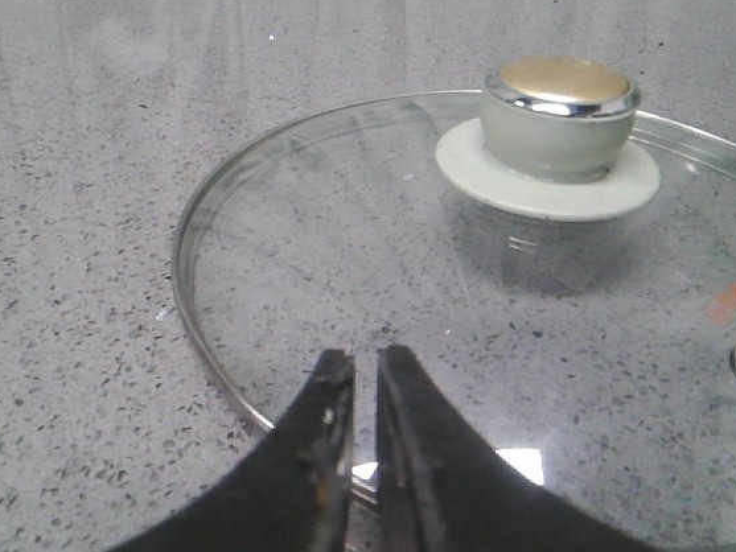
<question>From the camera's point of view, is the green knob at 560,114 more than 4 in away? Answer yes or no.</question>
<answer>yes</answer>
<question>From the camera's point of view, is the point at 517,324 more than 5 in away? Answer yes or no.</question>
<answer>yes</answer>
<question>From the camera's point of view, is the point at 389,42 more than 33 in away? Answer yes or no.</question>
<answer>no</answer>
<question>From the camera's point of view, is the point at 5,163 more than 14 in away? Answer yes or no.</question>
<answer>no</answer>
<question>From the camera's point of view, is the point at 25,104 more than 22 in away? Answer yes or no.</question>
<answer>no</answer>
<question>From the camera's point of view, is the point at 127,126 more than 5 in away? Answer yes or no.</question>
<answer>yes</answer>
